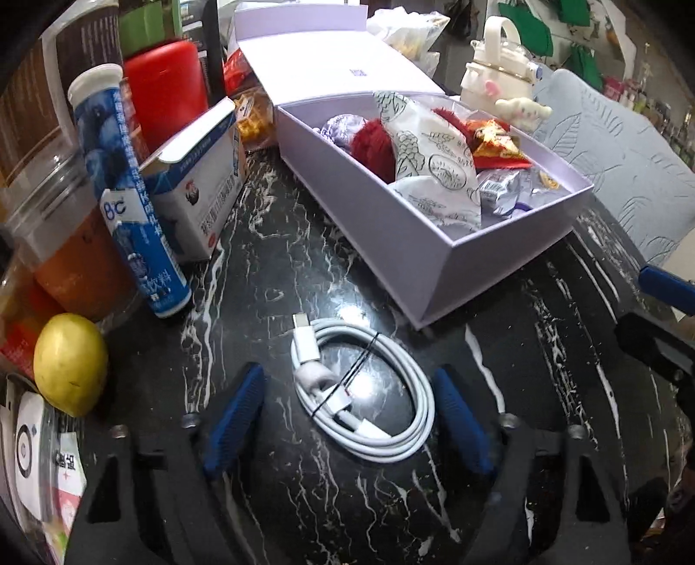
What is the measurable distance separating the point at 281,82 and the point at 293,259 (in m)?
0.207

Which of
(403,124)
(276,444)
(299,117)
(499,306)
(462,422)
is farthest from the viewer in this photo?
(299,117)

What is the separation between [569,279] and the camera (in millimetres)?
158

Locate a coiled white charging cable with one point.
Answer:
[369, 391]

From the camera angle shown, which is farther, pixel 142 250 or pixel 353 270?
pixel 353 270

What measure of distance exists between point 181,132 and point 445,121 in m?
0.165

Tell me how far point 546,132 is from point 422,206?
0.562 metres

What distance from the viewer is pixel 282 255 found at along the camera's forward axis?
166mm

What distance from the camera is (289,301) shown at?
146 mm

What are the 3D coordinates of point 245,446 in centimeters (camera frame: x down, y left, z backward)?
(6.9, 4.5, -10.0)

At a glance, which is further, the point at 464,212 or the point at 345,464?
the point at 464,212

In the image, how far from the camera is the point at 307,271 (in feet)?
0.517

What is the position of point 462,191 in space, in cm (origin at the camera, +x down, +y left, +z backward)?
(-5.9, -6.7, -13.4)

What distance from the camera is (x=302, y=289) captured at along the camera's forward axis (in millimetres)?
150

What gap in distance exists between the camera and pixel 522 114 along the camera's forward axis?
20.2cm

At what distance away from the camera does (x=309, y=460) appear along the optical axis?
0.098 metres

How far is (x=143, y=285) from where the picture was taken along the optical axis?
0.373 ft

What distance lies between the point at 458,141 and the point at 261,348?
0.161 m
